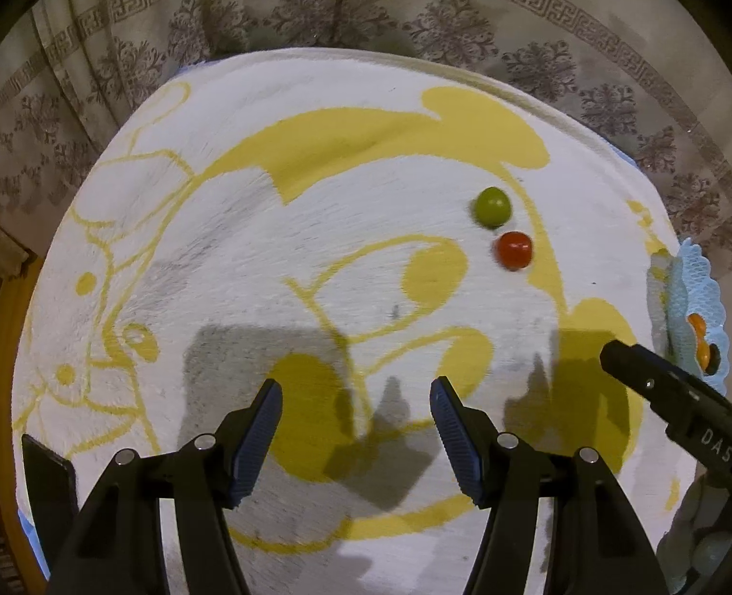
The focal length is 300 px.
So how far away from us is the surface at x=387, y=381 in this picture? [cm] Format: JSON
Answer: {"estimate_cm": 16.5}
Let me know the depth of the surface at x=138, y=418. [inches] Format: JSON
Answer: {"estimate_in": 5.2}
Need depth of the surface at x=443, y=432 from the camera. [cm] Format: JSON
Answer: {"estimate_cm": 10.0}
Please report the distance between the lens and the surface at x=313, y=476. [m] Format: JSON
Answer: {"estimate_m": 0.141}
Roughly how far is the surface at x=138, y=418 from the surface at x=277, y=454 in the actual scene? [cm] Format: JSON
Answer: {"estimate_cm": 9.4}
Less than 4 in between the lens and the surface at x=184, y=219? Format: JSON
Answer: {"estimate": false}
